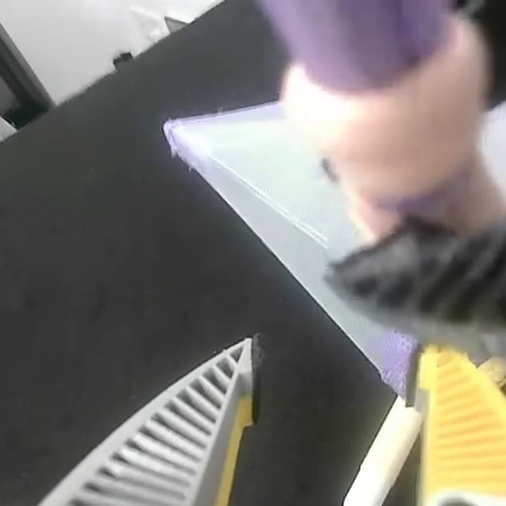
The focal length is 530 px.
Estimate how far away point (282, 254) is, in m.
0.277
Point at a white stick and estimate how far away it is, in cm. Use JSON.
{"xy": [382, 464], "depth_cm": 18.9}
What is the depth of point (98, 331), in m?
0.277
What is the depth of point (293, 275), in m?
0.267
